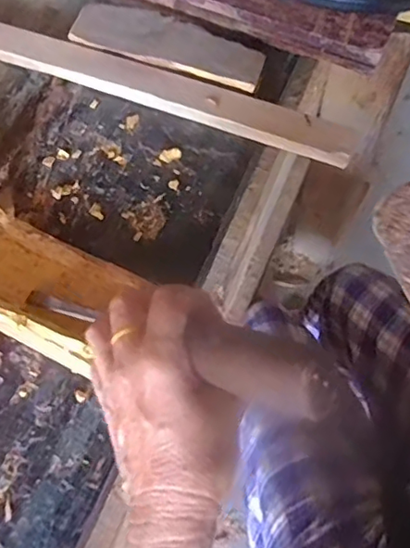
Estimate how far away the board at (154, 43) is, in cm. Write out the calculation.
Opposite edges: (77, 16), (262, 70)
Actual size ≈ 19.4 cm
Apparent size = sqrt((262 - 77)^2 + (70 - 16)^2) = 193 px
Focal length ≈ 560 px
Distance = focal length * actual size / apparent size = 560 * 19.4 / 193 = 56.3 cm
